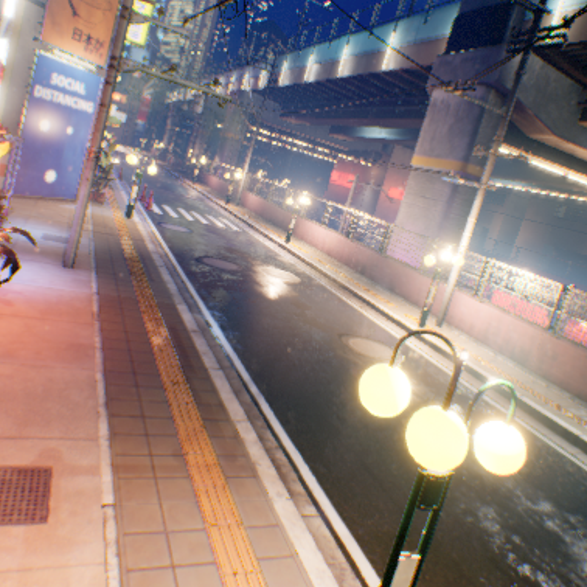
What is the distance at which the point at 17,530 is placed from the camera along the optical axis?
152 inches

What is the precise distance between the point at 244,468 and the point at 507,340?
9649mm

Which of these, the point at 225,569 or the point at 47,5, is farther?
the point at 47,5

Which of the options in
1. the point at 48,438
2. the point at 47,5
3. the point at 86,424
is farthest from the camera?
the point at 47,5

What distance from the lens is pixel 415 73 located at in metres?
23.8

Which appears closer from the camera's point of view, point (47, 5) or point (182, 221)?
point (47, 5)

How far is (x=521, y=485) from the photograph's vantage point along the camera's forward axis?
713cm

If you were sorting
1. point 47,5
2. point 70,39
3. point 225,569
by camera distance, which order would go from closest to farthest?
point 225,569 < point 47,5 < point 70,39

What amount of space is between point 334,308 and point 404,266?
4573 mm

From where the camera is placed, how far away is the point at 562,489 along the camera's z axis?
7341mm

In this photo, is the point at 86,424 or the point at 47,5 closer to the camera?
the point at 86,424

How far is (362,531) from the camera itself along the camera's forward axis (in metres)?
5.27

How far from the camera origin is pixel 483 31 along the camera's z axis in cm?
1708

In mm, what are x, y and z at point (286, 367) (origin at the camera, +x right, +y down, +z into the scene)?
(-107, 1222, 8832)

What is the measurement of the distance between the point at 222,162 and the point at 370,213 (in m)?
17.2

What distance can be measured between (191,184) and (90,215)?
25.7 m

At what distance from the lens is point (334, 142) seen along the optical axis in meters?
48.7

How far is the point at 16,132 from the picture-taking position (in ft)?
47.6

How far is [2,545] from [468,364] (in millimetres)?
9752

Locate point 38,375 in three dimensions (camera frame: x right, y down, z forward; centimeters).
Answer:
(-295, 90, 594)

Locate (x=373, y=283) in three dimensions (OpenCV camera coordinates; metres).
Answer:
(2.95, -0.47, 18.20)

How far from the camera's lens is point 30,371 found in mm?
5956

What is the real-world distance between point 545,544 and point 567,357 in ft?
21.4
